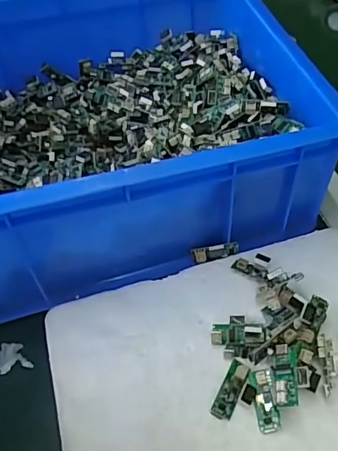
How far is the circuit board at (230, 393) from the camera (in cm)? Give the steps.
Edge pixels: (244, 362), (217, 418)
Physical size ≈ 4.2 cm
Size in pixels = √((244 − 217)² + (418 − 362)²) = 62 px
Focal length ≈ 480 px
Distance from the camera = focal length × physical size / size in pixels = 480 × 4.2 / 62 = 32.5 cm
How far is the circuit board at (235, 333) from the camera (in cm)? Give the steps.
Edge pixels: (211, 334), (264, 332)
Physical size ≈ 3.8 cm
Size in pixels = √((264 − 211)² + (334 − 332)²) = 53 px
Distance from the camera = focal length × physical size / size in pixels = 480 × 3.8 / 53 = 34.4 cm
